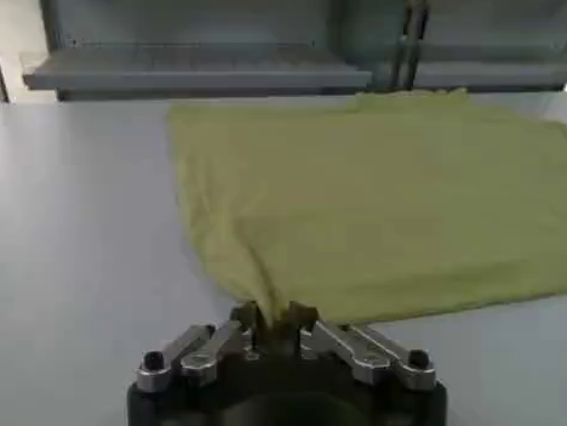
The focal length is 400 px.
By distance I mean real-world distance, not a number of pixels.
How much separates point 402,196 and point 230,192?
0.509ft

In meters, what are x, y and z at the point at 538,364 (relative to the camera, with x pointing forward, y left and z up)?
(0.221, -0.134, -0.080)

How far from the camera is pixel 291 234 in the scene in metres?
0.301

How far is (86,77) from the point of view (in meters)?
0.952

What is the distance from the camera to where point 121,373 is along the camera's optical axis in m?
0.189

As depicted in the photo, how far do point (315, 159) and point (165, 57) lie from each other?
35.46 inches

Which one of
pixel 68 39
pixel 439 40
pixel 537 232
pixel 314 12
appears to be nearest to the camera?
pixel 537 232

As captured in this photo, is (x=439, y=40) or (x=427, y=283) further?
(x=439, y=40)

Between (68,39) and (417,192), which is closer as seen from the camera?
(417,192)

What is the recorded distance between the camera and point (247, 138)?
0.462m

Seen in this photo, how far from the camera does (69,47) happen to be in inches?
47.10

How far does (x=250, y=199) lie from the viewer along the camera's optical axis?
1.117ft

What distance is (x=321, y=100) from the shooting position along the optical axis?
624mm

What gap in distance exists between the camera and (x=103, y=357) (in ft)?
0.644

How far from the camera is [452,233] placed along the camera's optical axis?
323 millimetres

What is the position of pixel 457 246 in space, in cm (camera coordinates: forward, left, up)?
(30.6, -12.7, -2.5)

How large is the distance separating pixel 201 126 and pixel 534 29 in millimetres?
1650

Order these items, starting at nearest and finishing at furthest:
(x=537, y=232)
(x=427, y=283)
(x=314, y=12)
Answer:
(x=427, y=283) < (x=537, y=232) < (x=314, y=12)

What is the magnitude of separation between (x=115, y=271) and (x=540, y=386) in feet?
0.810

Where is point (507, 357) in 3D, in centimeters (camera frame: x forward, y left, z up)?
(22.3, -11.9, -7.8)

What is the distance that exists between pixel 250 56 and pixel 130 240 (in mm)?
1075

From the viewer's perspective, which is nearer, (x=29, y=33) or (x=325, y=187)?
(x=325, y=187)

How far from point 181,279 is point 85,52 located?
1153mm
